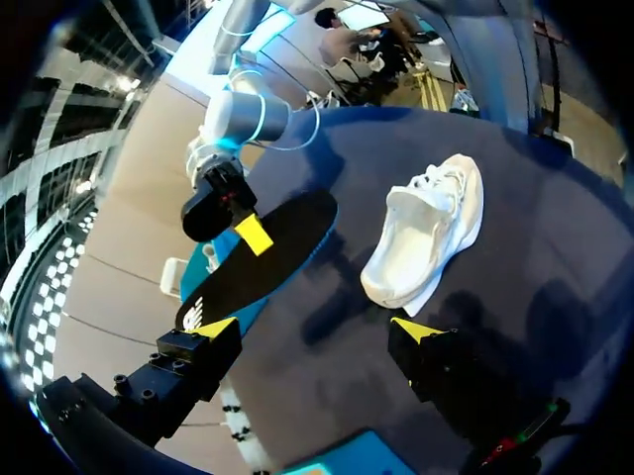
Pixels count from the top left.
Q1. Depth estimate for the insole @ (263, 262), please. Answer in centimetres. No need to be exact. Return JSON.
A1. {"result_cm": 20}

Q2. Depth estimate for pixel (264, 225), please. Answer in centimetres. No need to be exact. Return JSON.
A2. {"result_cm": 22}

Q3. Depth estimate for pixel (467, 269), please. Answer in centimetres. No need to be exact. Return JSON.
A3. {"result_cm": 26}

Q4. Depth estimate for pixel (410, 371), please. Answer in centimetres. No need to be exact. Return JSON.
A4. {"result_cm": 7}

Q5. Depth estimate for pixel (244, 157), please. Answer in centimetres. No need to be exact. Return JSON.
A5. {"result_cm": 210}

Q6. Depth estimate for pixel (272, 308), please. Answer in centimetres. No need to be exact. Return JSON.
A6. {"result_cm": 52}

